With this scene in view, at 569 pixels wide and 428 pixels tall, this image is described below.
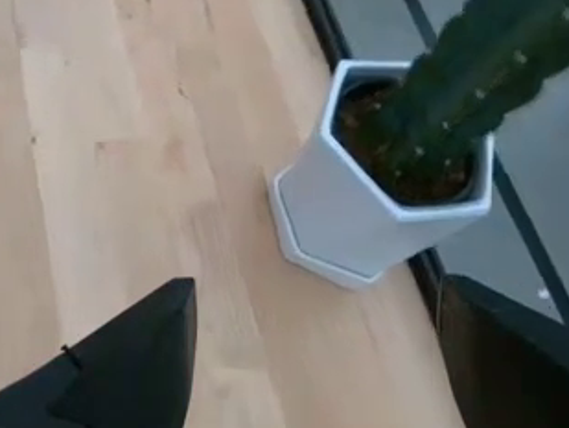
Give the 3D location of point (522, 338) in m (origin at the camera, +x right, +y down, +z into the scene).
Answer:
(0.031, 0.016, 0.079)

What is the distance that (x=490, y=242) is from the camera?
177.4cm

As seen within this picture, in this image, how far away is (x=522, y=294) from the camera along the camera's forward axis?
68.03 inches

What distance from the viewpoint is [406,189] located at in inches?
16.00

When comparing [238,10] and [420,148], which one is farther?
[238,10]

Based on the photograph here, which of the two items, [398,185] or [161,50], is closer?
[398,185]

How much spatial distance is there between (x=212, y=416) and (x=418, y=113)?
0.814 ft

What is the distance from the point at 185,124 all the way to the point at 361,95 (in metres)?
0.168

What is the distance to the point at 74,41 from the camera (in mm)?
518

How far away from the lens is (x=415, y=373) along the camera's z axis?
0.495 meters

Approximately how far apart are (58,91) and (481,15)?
0.339 m

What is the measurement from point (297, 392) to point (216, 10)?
38.3 cm

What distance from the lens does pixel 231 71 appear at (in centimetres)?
57.2

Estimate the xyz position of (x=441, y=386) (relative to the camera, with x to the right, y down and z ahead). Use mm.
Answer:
(128, 141, 498)

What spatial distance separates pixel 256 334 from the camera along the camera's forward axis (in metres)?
0.459

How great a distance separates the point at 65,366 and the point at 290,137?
1.642ft

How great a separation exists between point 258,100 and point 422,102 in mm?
229

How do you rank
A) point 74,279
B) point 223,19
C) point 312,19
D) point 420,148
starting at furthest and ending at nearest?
point 312,19 > point 223,19 > point 74,279 > point 420,148

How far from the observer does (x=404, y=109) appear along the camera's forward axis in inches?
15.21

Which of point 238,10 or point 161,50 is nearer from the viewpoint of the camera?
point 161,50

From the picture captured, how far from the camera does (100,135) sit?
0.485 metres

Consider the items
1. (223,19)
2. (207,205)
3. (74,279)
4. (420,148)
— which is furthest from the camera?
(223,19)

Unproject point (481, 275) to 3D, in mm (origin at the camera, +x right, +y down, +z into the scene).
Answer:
(551, 172, 1703)
